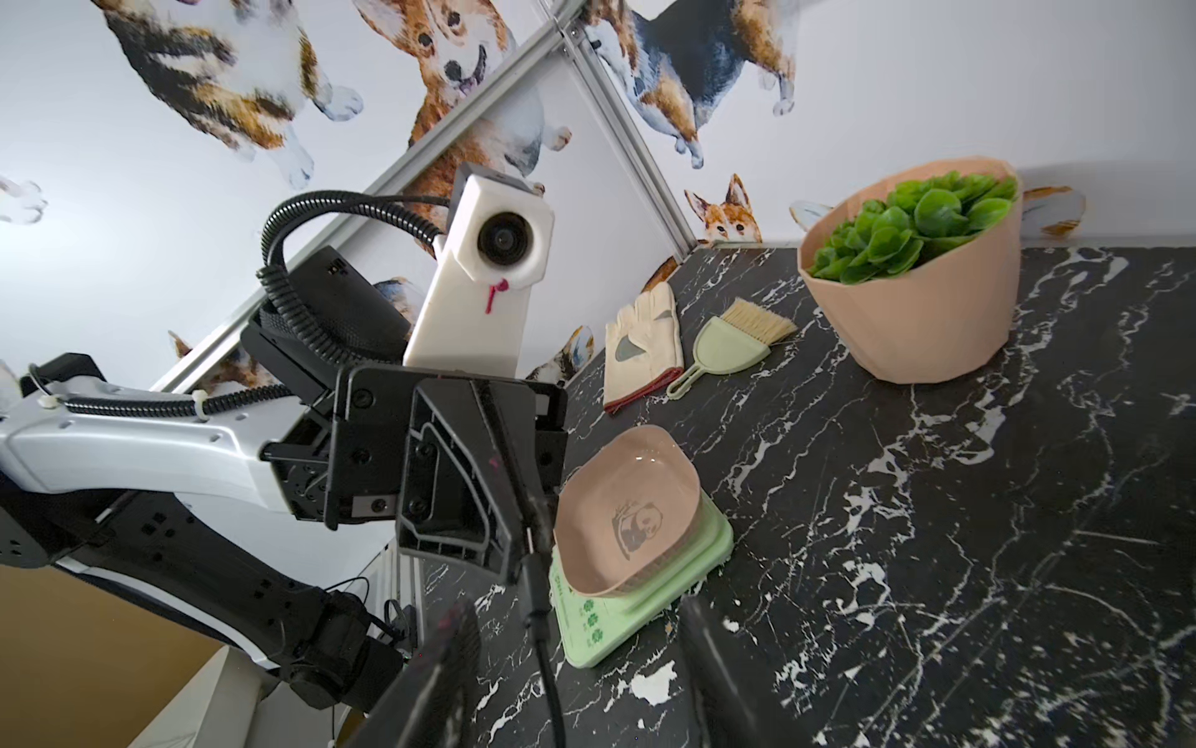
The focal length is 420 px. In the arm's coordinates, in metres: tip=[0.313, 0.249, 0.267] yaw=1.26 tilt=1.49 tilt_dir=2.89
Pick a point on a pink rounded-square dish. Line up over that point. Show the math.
Pink rounded-square dish: pixel (628, 507)
Going straight down, the gripper lands: below the image
Offset right in the image ≈ -0.096 m
Offset up in the image ≈ 0.235 m
Image right, in the arm's axes = (cos(yaw), sin(yaw)) = (cos(1.26), sin(1.26)) = (0.306, 0.952)
Image up, in the arm's axes = (-sin(yaw), cos(yaw)) = (-0.952, 0.306)
Move = offset right × image right + offset up × image up = -0.096 × (0.306, 0.952) + 0.235 × (-0.952, 0.306) = (-0.253, -0.019) m
Target = tip + move = (0.313, 0.249) + (-0.253, -0.019) = (0.060, 0.230) m
Length of the move = √((-0.253)² + (-0.019)²) = 0.254 m
Already lined up (within 0.02 m)? 0.254 ≥ 0.02, so no
